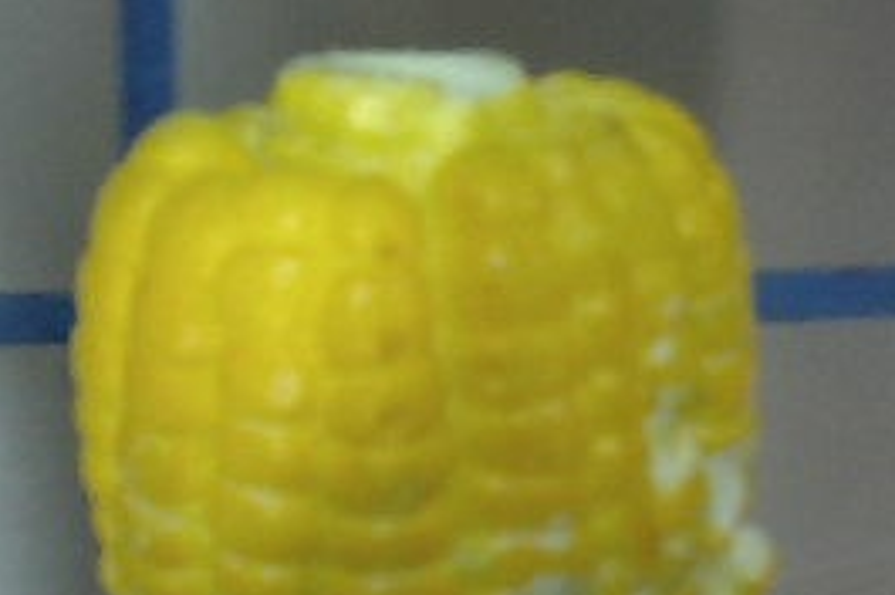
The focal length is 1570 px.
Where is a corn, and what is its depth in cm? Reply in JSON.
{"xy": [417, 424], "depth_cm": 12.6}
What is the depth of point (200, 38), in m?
0.276
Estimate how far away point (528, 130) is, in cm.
13.5
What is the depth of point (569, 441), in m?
0.128
